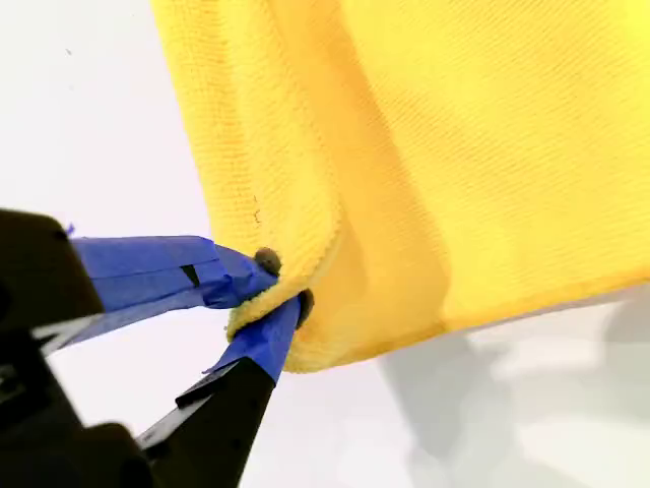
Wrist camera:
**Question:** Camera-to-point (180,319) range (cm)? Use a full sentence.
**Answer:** Point (180,319) has a depth from the camera of 28.0 centimetres.

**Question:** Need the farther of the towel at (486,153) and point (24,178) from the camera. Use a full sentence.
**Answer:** Of the towel at (486,153) and point (24,178), the more distant from the viewpoint is point (24,178).

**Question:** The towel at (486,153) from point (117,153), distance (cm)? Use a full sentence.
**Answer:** The towel at (486,153) and point (117,153) sit about 23.7 centimetres from each other.

